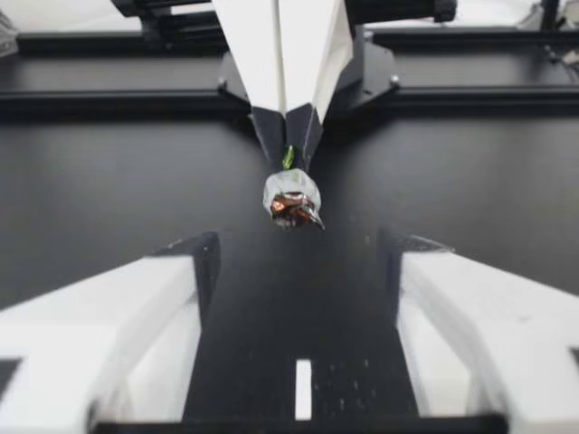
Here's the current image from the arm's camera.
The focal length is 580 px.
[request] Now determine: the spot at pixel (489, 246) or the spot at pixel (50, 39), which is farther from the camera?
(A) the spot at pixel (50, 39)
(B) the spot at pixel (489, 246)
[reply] A
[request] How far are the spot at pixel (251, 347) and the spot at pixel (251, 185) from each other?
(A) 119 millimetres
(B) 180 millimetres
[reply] B
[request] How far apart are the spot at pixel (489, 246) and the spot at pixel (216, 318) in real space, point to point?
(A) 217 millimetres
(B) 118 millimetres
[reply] A
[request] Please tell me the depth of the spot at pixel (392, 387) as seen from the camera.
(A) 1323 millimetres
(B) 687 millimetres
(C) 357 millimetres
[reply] C
